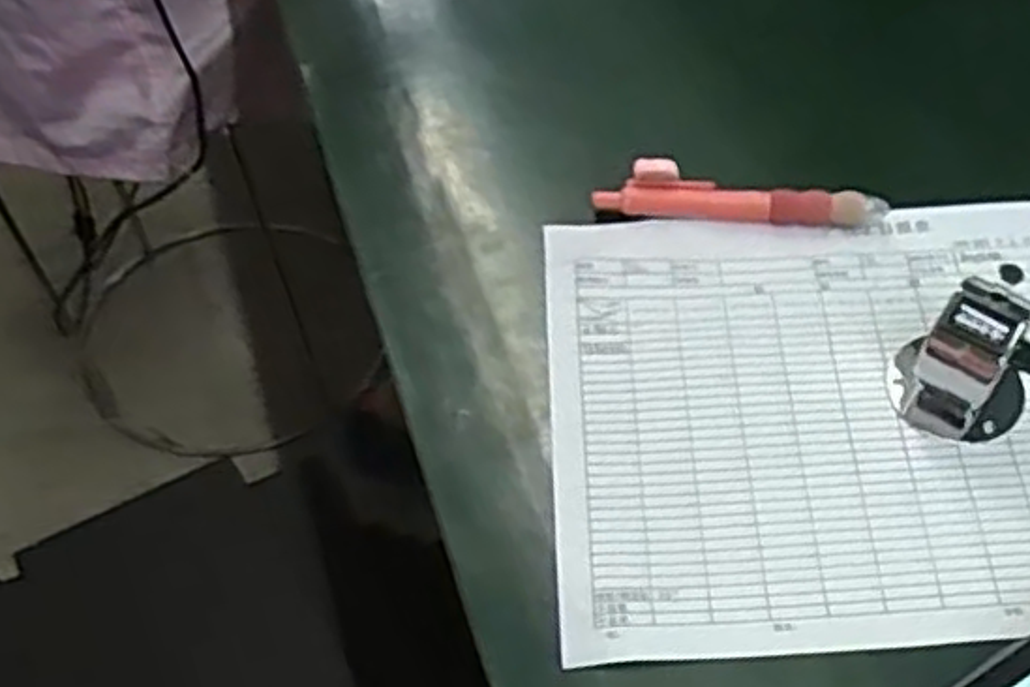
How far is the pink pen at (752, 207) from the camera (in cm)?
47.4
